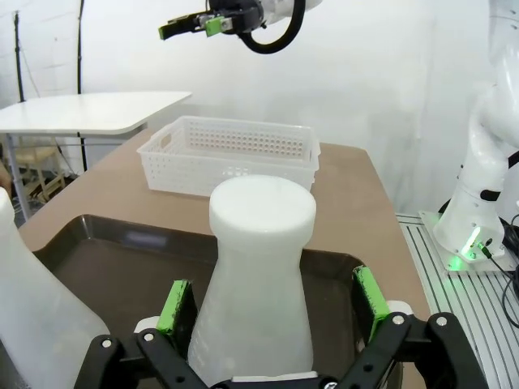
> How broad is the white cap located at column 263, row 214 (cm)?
Best guess: 4.4 cm.
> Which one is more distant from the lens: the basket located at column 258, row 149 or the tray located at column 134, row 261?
It would be the basket.
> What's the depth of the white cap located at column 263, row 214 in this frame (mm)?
The depth is 120 mm.
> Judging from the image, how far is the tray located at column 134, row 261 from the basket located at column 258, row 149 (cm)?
Estimated: 36.9 cm.
